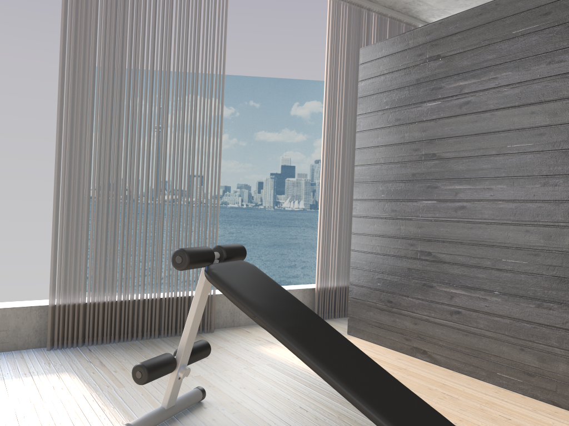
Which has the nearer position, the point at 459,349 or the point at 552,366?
the point at 552,366

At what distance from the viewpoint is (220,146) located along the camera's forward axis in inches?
140

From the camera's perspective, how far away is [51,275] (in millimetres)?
2957

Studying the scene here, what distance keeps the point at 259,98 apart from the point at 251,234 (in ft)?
29.7

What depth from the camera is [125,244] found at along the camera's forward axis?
320 centimetres

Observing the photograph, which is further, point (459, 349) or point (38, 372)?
point (459, 349)

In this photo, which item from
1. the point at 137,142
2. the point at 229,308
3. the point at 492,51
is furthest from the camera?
the point at 229,308

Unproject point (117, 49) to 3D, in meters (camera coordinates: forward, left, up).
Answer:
(3.14, 1.06, 1.05)

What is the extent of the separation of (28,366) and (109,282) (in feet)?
2.22

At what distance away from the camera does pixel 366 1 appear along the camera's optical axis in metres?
4.27

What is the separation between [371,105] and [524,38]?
1150 mm

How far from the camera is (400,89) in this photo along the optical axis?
10.9 ft

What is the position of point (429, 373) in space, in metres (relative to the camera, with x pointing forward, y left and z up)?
(2.85, -0.84, -0.93)

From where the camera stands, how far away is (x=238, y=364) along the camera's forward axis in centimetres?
285

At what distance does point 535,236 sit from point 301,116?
1226 inches

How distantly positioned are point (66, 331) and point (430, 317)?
224 cm

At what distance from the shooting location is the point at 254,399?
7.70 ft

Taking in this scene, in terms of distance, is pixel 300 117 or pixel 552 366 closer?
pixel 552 366

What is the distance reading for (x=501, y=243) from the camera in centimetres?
269

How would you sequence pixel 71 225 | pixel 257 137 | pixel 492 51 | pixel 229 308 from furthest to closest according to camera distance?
pixel 257 137 > pixel 229 308 > pixel 71 225 > pixel 492 51

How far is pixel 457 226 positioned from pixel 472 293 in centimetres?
40

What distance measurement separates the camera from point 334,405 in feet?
7.59

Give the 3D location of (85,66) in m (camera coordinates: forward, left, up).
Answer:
(3.04, 1.22, 0.90)
